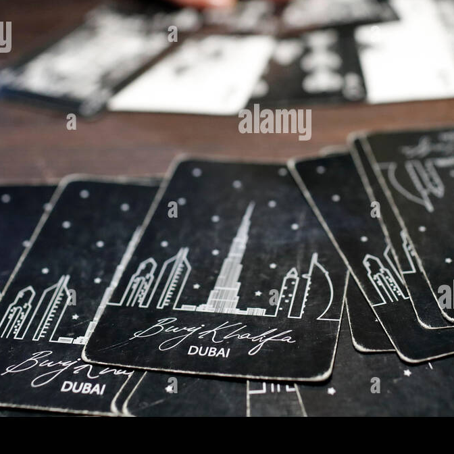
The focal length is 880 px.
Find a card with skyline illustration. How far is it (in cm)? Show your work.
Location: (225, 280)
Endpoints: (86, 343), (326, 238)
Apparent size = sqrt((326 - 86)**2 + (343 - 238)**2) = 262 px
Physical size ~ 6.8 cm
Distance from the camera = focal length * physical size / apparent size = 880 * 6.8 / 262 = 22.8 cm
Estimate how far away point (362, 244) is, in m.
0.24
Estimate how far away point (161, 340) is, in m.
0.22
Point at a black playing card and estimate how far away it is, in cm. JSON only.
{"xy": [385, 266], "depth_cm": 23.1}
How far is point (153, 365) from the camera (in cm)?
21.1
